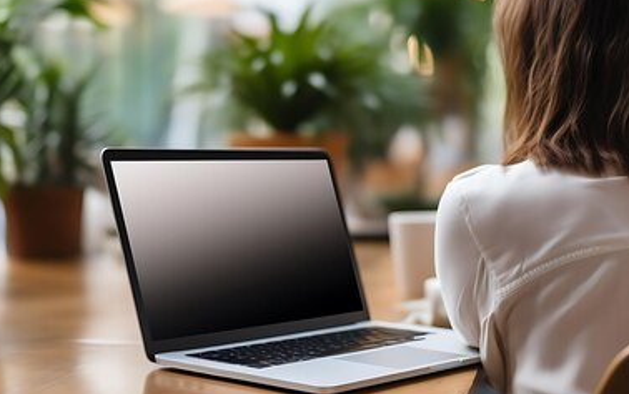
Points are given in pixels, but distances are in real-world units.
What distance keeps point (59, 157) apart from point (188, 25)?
25.6ft

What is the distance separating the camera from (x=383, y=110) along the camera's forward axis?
130 inches

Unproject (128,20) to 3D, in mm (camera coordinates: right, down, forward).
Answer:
(-1367, -1300, 8762)

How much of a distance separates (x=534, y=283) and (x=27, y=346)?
0.64 meters

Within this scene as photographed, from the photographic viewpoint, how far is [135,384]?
1.24 m

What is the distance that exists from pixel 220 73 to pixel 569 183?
6.25ft

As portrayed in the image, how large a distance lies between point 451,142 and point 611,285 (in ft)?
13.9

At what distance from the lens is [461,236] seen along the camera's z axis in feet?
4.37

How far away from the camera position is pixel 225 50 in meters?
3.16

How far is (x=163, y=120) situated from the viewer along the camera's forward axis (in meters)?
9.55

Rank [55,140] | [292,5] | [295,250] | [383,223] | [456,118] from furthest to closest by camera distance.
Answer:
[292,5]
[456,118]
[383,223]
[55,140]
[295,250]

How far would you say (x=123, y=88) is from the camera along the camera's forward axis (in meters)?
8.90

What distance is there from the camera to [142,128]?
9.32 metres

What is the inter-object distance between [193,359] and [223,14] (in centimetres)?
759

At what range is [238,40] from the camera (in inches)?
124

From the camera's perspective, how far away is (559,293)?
1293 millimetres

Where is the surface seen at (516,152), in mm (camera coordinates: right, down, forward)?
(231, -51, 1372)

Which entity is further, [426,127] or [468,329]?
[426,127]

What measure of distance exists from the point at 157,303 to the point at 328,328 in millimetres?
282

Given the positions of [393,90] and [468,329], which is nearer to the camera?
[468,329]

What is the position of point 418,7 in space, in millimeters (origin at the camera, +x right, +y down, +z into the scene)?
(404, -737, 4642)

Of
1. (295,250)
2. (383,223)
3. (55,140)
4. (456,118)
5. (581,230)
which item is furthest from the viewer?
(456,118)

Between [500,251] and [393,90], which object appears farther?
[393,90]
